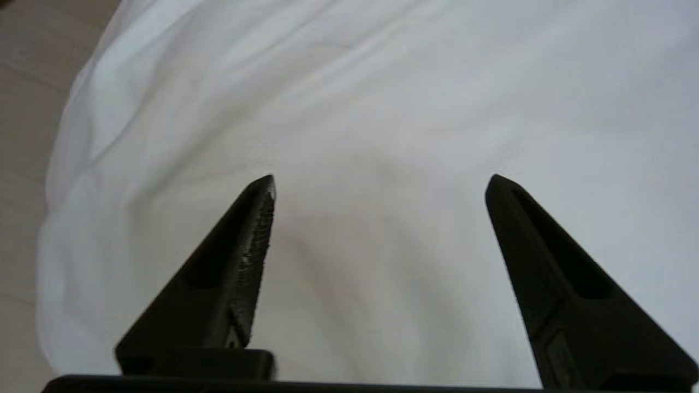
camera to the spot at (484,104) longer than camera to the spot at (349,125)?
yes
i need the depth for the spot at (475,245)
around 246 mm
What's the camera's distance to the spot at (668,228)?
around 289 mm
What's the camera's distance to the spot at (371,144)?
around 241 mm
What depth would a depth sensor at the camera report for the spot at (485,291)?
around 250 mm
